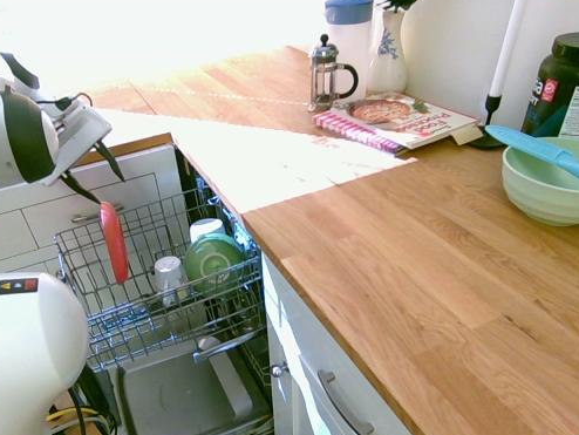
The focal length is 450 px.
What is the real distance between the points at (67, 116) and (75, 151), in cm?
7.2
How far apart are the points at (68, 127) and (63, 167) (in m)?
0.08
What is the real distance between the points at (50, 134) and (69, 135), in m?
0.43
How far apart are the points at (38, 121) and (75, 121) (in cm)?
44.8
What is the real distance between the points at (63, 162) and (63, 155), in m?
0.01
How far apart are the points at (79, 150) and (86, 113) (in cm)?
7.9
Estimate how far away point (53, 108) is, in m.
0.94
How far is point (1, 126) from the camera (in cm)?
52.0
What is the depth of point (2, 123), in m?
0.52
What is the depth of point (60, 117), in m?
0.94
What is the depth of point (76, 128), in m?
0.97
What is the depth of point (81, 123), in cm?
96.6
